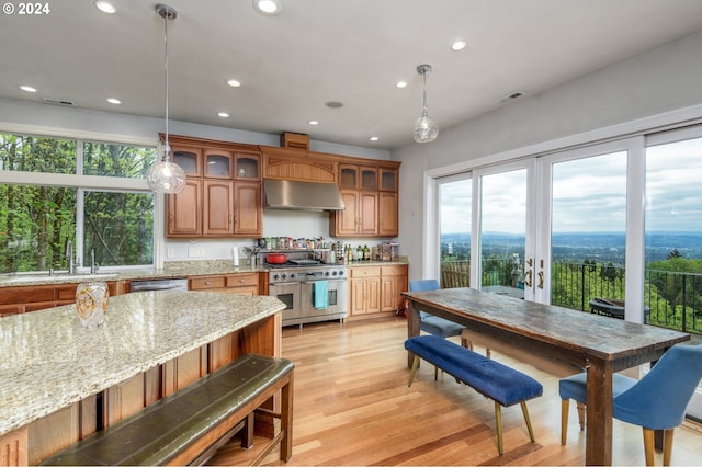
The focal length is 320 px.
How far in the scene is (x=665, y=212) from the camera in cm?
261

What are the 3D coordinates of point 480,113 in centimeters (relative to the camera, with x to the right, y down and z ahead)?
(160, -148, 399)

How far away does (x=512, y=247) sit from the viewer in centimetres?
381

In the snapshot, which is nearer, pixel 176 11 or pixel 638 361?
pixel 638 361

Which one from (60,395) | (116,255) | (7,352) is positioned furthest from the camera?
(116,255)

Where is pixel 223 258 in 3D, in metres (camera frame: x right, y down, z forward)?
(-1.86, 0.36, 4.71)

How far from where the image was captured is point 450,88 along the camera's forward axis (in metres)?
3.29

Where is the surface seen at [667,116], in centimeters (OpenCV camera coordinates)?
(243, -90, 249)

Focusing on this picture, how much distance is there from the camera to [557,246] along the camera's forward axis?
3.37 metres

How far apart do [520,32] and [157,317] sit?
3.06m

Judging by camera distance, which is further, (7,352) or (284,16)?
(284,16)

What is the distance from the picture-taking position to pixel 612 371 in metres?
1.64

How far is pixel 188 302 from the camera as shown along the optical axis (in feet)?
7.04

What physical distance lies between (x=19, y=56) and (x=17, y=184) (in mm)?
1729

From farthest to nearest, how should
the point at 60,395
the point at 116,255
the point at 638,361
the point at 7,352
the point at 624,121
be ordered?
the point at 116,255
the point at 624,121
the point at 638,361
the point at 7,352
the point at 60,395

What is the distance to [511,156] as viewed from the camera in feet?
12.1

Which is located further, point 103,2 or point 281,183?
point 281,183

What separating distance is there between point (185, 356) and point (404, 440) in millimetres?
1490

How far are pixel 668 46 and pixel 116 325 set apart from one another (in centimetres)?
419

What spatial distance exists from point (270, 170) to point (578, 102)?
3736 mm

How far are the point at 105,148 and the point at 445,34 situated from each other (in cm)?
419

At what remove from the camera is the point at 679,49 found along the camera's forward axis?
96.5 inches

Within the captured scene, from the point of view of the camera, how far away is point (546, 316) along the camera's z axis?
2320 millimetres
